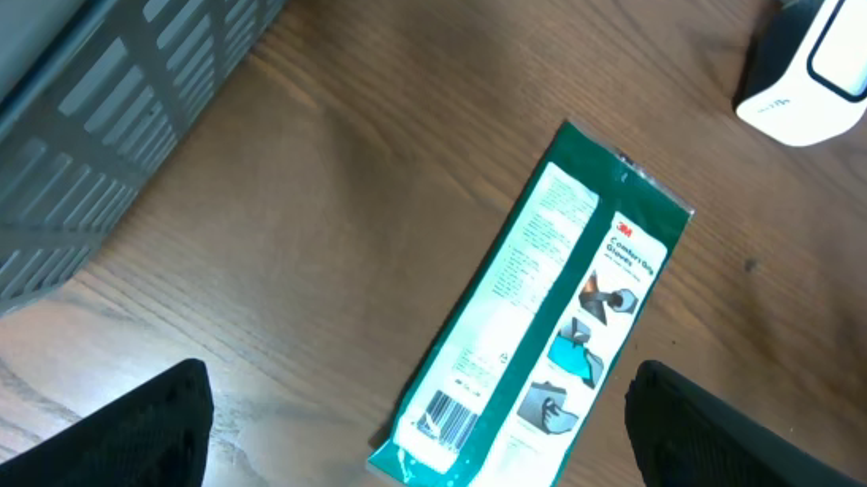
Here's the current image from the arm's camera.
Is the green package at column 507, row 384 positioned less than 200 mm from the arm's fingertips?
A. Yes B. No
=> B
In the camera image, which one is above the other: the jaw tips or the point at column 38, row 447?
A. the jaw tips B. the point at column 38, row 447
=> A
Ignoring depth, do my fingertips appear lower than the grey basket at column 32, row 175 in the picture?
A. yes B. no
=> A
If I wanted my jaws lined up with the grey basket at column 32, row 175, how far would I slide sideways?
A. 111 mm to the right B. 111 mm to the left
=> B
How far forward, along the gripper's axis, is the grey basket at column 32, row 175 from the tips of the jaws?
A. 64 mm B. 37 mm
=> A
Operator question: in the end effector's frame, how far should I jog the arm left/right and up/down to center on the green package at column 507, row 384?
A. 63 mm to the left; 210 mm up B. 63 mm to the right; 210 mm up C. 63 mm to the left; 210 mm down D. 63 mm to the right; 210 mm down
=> D
